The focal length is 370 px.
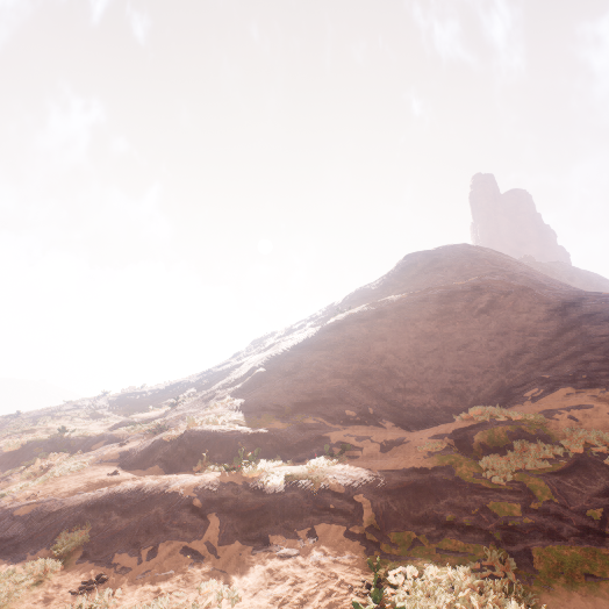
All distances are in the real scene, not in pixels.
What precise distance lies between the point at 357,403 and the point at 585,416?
6923 millimetres

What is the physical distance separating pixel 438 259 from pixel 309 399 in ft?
85.8

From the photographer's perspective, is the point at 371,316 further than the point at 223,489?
Yes

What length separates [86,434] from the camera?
1846 centimetres

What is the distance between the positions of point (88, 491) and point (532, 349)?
15.4m

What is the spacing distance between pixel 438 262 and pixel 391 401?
80.3ft

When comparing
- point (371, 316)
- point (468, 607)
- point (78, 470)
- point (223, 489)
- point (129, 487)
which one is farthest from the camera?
point (371, 316)

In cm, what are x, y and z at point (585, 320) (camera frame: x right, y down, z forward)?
(1100, 65, 1386)

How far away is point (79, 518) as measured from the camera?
8.93 m

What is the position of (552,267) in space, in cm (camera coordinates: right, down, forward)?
(4053, -581, 5815)

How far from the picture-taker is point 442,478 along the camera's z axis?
7050 millimetres

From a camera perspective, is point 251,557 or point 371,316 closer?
point 251,557

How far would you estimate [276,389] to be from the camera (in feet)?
50.9

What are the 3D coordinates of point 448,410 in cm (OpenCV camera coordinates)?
(536, 398, 1341)

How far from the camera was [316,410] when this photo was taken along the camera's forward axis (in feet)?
43.4

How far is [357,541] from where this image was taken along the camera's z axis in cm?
612

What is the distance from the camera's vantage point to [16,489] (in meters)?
12.2

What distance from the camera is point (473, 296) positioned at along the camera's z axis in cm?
1751

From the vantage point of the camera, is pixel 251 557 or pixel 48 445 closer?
pixel 251 557

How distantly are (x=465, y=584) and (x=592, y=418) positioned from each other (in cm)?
616

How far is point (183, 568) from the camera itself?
6331mm

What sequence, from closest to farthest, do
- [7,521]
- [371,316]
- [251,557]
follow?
[251,557], [7,521], [371,316]

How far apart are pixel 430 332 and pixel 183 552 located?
1309 cm
